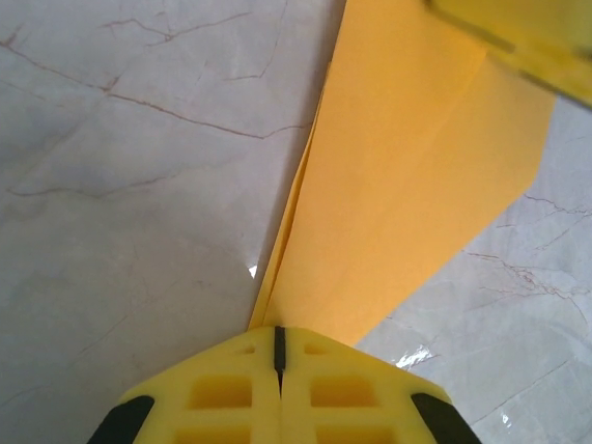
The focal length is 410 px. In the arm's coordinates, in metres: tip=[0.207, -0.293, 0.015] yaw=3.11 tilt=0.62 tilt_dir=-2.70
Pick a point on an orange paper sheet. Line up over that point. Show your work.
Orange paper sheet: at (429, 133)
Spot straight below the gripper: (274, 345)
Offset right in the image ≈ 0.047 m
Offset up in the image ≈ 0.049 m
Image right, in the arm's axes = (cos(yaw), sin(yaw)) = (cos(3.11), sin(3.11)) = (-1.000, 0.032)
Image up, in the arm's axes = (-sin(yaw), cos(yaw)) = (-0.032, -1.000)
Move = offset right × image right + offset up × image up = 0.047 × (-1.000, 0.032) + 0.049 × (-0.032, -1.000) = (-0.049, -0.047) m
New position = tip + move = (0.207, -0.293) + (-0.049, -0.047) = (0.158, -0.340) m
Distance to move = √((-0.049)² + (-0.047)²) = 0.068 m
Lined up before moving (within 0.02 m)? 0.068 ≥ 0.02, so no
